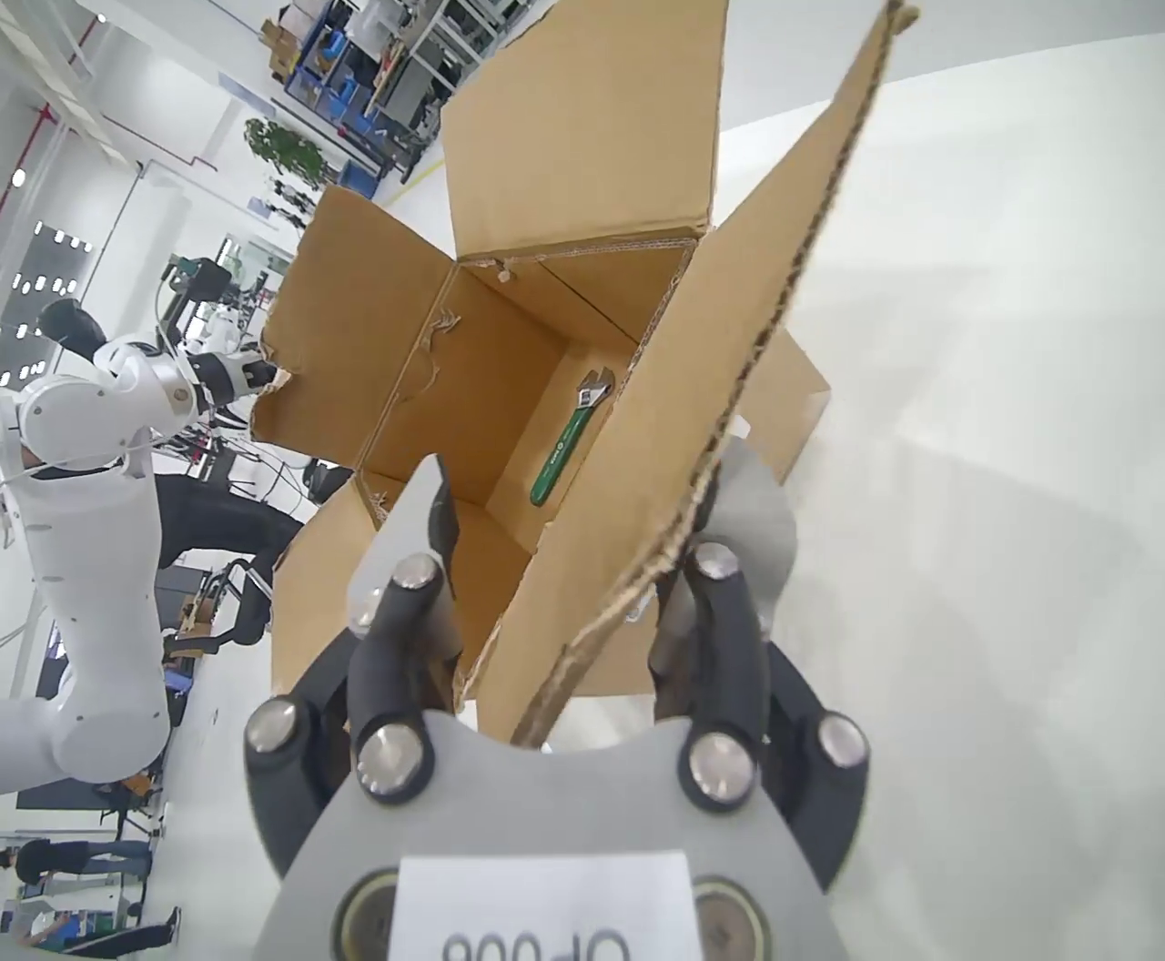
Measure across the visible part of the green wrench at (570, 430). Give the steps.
Physical size ~ 15.1 cm
Edge pixels: (529, 500), (606, 369)
Size in pixels = sqrt((606 - 529)**2 + (500 - 369)**2) = 152 px
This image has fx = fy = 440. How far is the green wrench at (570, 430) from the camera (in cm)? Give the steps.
Depth = focal length * physical size / size in pixels = 440 * 15.1 / 152 = 43.7 cm
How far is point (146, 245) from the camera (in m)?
4.986
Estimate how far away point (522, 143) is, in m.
0.263
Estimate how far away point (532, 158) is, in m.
0.260
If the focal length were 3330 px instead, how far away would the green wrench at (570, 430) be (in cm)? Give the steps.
Depth = focal length * physical size / size in pixels = 3330 * 15.1 / 152 = 330.8 cm
